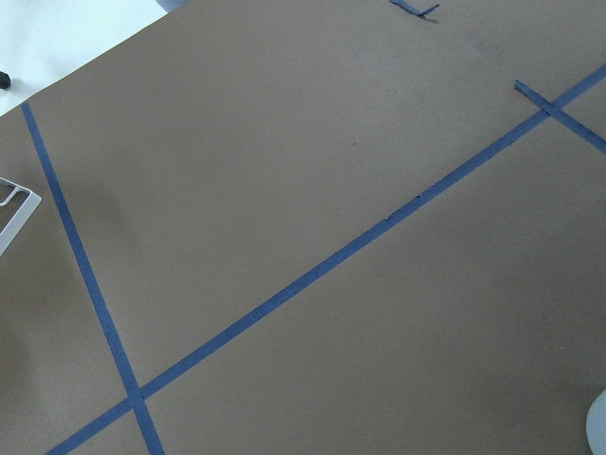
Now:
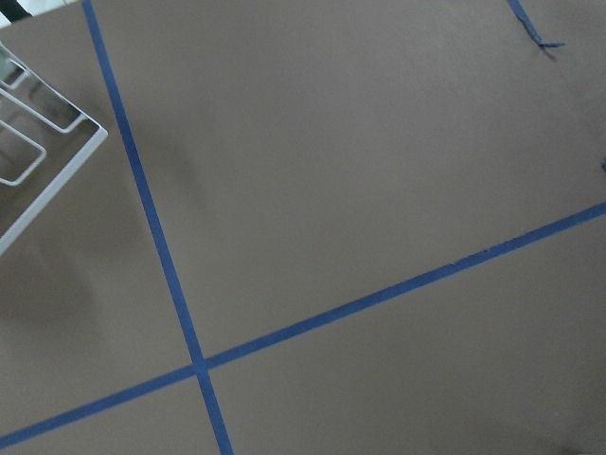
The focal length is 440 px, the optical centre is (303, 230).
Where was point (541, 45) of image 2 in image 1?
[420, 15]
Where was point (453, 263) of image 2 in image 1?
[387, 218]
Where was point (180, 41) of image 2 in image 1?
[102, 111]
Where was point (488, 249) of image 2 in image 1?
[420, 195]
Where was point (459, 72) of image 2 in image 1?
[352, 58]
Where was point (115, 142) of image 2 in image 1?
[48, 204]
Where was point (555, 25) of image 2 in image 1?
out of view
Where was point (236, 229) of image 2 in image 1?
[163, 249]
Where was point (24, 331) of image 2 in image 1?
out of view
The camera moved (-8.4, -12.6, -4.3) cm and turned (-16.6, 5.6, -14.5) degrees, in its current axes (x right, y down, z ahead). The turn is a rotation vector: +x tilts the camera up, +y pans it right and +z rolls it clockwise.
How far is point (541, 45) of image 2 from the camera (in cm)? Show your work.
Match in image 1: (420, 15)
Lens distortion: small
Corrected for the turn = (420, 15) rotated by (16.6, -5.6, 14.5) degrees = (470, -122)
Shift in y = -122 - 45 = -167 px
Pixels from centre = -122 - 230 = -352 px
Depth = (focal length * move down - pixels from centre * move ahead) / shift = (440 * (-12.6) - (-352) * (-4.3)) / (-167) = (-5544 - 1513.6) / (-167) = -7057.6 / (-167) = 42.3 cm
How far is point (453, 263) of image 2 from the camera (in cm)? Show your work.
Match in image 1: (387, 218)
Lens distortion: small
Corrected for the turn = (387, 218) rotated by (16.6, -5.6, 14.5) degrees = (363, 105)
Shift in y = 105 - 263 = -158 px
Pixels from centre = 105 - 230 = -125 px
Depth = (focal length * move down - pixels from centre * move ahead) / shift = (440 * (-12.6) - (-125) * (-4.3)) / (-158) = (-5544 - 537.5) / (-158) = -6081.5 / (-158) = 38.5 cm
